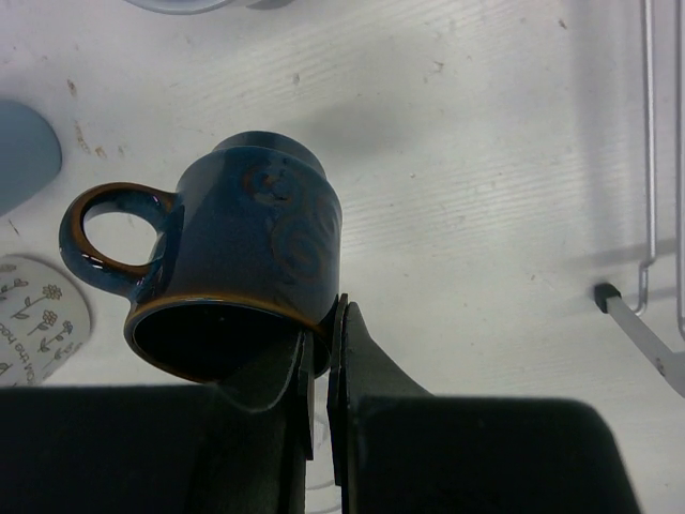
Figure out whether the worktop at 482,161 or the navy mug at 257,236 is nearer the camera.
Answer:
The navy mug
What's the depth to point 614,278?
Answer:
~250 mm
What is the distance between the camera and point 92,64?
Answer:
~234 mm
How far is point 36,147 from where the picture was taken?
Answer:
~238 mm
depth check: point 492,59 beyond point 230,275? Write 1 for yes and 0 for no.
Answer:
1
Need depth of point 480,156 from the camera.
Answer:
~230 mm
Point 512,19 is how far from the camera?
Answer:
~200 mm
Give me the direct distance from the navy mug at 257,236 to the worktop at 482,161.
Answer:
~156 mm
